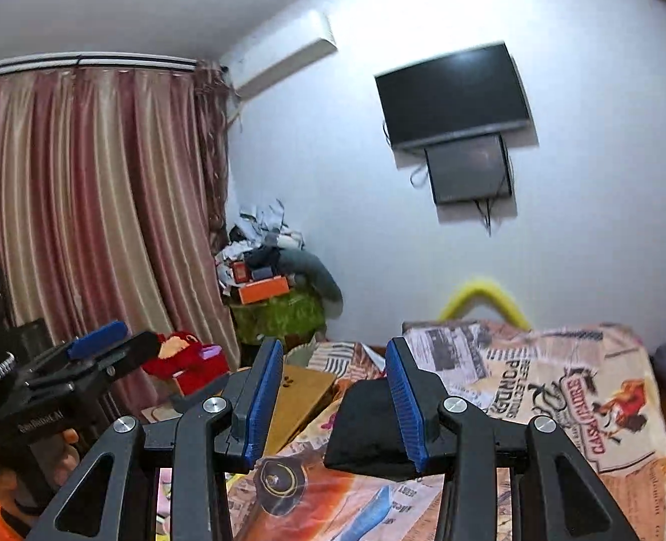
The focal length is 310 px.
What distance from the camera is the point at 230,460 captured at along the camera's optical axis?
66mm

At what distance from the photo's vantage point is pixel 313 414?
0.857 metres

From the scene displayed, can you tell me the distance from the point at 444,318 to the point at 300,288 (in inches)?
32.99

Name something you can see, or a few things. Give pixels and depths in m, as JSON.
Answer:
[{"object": "black garment", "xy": [365, 435], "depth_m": 0.498}]

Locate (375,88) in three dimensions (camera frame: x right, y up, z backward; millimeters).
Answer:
(231, 985, -1453)

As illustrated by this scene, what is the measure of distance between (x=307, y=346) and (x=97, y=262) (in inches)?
48.04

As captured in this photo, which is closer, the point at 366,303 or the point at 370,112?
the point at 370,112

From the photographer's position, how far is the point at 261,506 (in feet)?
1.338

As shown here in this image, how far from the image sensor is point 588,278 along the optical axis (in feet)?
3.582

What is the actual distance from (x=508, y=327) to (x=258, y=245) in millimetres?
1444

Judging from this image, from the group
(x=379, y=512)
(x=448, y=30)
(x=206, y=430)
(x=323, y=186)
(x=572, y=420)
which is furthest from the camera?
(x=323, y=186)

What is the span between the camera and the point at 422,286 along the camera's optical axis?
1.617 m

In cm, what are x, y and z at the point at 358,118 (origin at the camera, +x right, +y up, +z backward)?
(13.9, 84.2, -156.2)

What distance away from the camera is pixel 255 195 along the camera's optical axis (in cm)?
213.3

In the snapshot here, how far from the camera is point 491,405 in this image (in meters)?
0.578

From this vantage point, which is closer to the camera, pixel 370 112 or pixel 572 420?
pixel 572 420

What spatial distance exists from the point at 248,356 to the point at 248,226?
86.1 cm

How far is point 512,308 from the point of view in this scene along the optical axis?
134.9 cm
